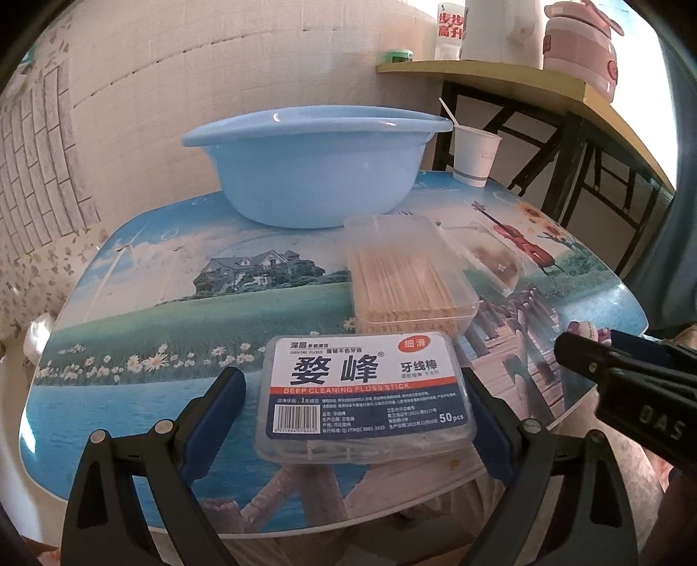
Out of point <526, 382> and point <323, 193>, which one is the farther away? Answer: Point <323, 193> is the farther one.
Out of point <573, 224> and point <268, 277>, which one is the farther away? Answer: Point <573, 224> is the farther one.
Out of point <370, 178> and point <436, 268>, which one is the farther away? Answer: Point <370, 178> is the farther one.
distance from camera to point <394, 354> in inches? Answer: It's about 4.0 inches away.
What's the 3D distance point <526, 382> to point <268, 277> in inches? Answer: 6.7 inches
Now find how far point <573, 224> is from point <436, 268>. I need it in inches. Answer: Roughly 56.6 inches in a straight line.
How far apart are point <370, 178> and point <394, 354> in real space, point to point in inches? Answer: Close to 5.1 inches.
